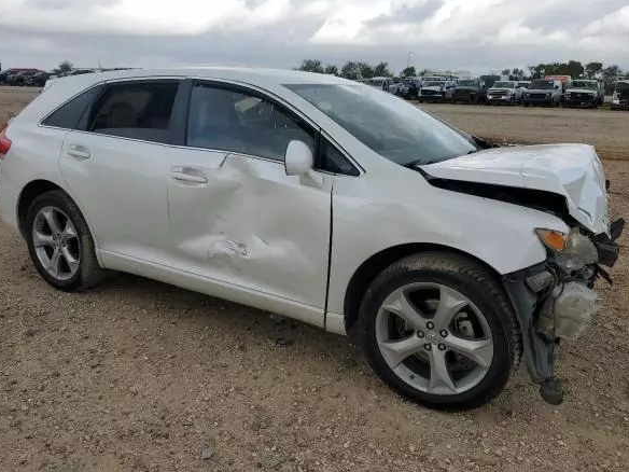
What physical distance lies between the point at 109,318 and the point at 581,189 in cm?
304

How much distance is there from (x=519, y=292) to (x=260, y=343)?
5.48 ft

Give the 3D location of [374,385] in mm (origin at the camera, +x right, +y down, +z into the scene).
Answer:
(329, 821, 3269)

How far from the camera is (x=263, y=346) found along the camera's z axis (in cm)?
368

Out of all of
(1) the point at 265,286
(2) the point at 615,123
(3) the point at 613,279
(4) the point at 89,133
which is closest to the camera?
(1) the point at 265,286

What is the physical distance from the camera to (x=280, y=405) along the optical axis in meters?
3.08

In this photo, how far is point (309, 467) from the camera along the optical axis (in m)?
2.64

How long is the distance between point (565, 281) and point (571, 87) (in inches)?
1403

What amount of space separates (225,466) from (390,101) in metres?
2.56

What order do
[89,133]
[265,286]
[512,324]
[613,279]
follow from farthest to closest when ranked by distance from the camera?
[613,279], [89,133], [265,286], [512,324]

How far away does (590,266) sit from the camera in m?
3.14

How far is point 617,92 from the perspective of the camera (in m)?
33.3

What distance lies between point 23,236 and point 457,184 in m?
3.35

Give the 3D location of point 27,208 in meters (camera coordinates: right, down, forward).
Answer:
(-2.20, -0.21, 4.50)

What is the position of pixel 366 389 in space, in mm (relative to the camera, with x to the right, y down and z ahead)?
(284, 835, 3227)

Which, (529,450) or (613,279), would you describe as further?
(613,279)

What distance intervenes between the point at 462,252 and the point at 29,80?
60893mm

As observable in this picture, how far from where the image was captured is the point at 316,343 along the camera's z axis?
12.3ft

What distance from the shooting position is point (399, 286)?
9.61 feet

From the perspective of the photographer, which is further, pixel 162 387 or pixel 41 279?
pixel 41 279

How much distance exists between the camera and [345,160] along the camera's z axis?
3.10m

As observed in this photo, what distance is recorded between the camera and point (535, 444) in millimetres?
2806

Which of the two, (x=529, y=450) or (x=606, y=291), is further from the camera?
(x=606, y=291)
